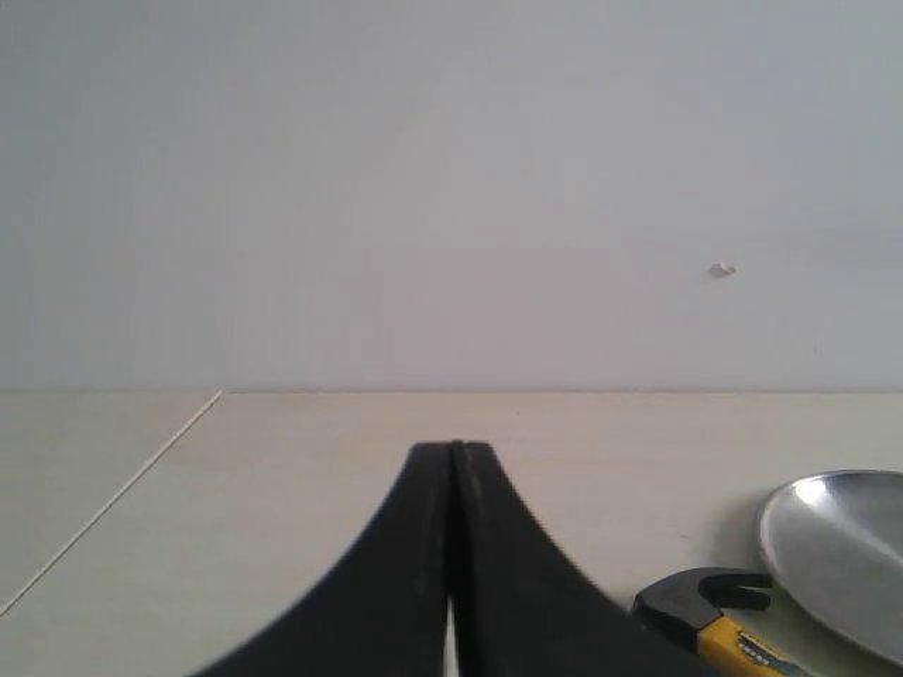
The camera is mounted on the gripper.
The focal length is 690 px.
fingertips → the handle ... 32 cm
side offset from the gripper to the plate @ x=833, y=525 ... right 25 cm
lateral gap from the gripper to the hammer ... right 13 cm
the plate up/down from approach axis (gripper frame) ... down 23 cm
